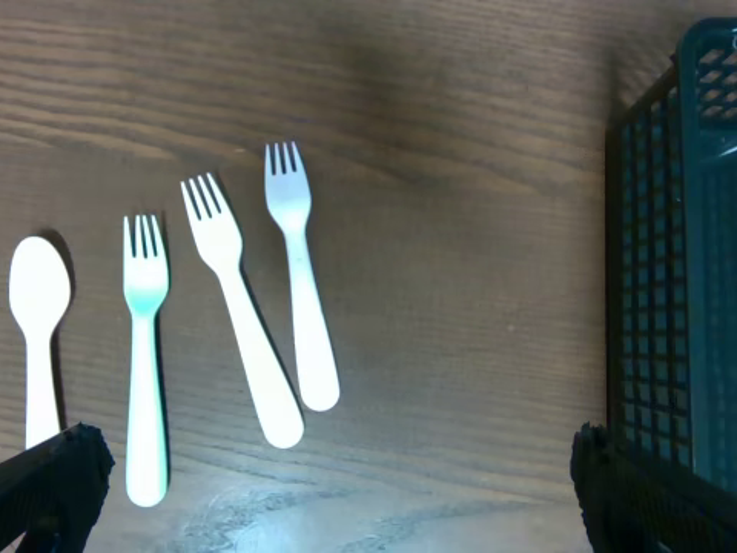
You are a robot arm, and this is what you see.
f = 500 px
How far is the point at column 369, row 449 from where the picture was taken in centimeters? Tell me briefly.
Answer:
28.4 cm or so.
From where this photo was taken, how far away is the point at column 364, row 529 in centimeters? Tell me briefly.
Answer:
Close to 27.8 cm.
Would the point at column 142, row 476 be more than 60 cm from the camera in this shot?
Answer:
no
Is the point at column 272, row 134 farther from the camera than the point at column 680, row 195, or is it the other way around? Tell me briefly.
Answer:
The point at column 272, row 134, by depth.
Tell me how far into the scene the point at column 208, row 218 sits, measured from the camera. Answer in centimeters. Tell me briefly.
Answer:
The camera is 28.7 cm from the point at column 208, row 218.
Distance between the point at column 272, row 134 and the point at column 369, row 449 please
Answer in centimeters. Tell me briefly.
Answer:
Around 19.5 cm.
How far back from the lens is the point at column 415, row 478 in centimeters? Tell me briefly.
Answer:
I'd say 28.5 cm.
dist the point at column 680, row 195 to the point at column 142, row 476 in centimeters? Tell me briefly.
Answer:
~30.5 cm
